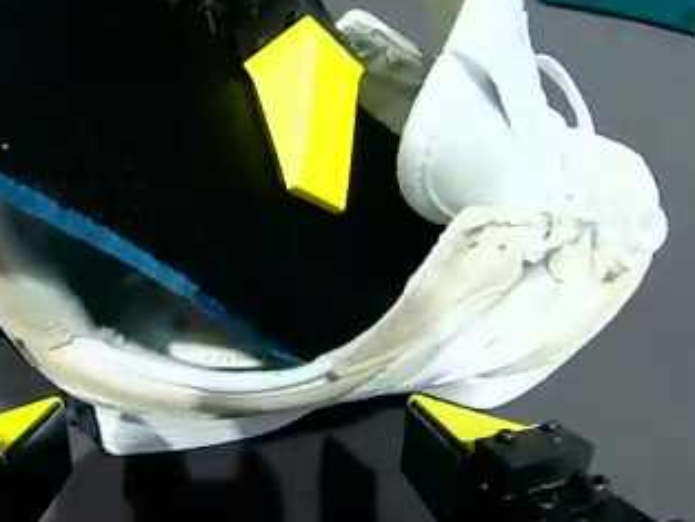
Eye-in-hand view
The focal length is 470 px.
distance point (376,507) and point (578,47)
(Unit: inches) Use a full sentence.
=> The segment joining point (376,507) and point (578,47) has a length of 14.7 in.
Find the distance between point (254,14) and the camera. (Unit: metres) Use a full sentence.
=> In camera coordinates, point (254,14) has a depth of 0.107 m.
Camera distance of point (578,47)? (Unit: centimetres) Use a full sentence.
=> From where the picture was taken, point (578,47) is about 34.1 cm away.
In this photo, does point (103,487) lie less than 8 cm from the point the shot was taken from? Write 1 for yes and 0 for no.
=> 0
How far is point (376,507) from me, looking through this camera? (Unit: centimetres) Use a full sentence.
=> Point (376,507) is at a depth of 17.5 cm.
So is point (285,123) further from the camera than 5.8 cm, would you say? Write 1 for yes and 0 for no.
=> 1
